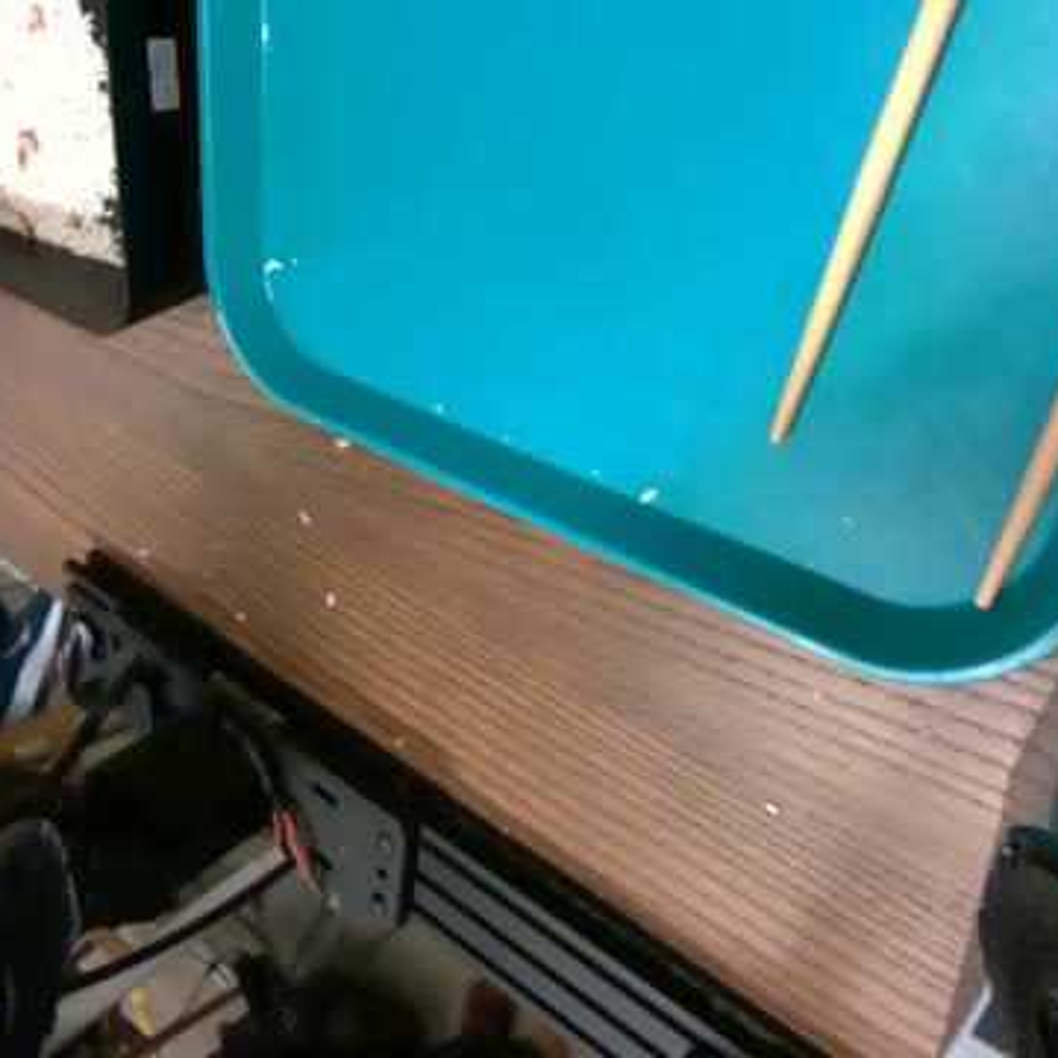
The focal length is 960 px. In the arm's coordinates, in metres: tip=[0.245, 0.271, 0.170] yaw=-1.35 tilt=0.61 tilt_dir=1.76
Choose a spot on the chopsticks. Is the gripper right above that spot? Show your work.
Chopsticks: pixel (871, 218)
Where the gripper would land: (947, 431)
Offset right in the picture ≈ -0.024 m
Offset up in the picture ≈ 0.046 m
Picture right, in the arm's axes = (cos(yaw), sin(yaw)) = (cos(-1.35), sin(-1.35)) = (0.219, -0.976)
Picture up, in the arm's axes = (-sin(yaw), cos(yaw)) = (0.976, 0.219)
Move = offset right * picture right + offset up * picture up = -0.024 * (0.219, -0.976) + 0.046 * (0.976, 0.219) = (0.040, 0.033) m
Goal = tip + move = (0.245, 0.271) + (0.040, 0.033) = (0.285, 0.304) m
Length of the move = sqrt(0.040^2 + 0.033^2) = 0.052 m
Lined up (within 0.02 m)? 0.052 >= 0.02, so no
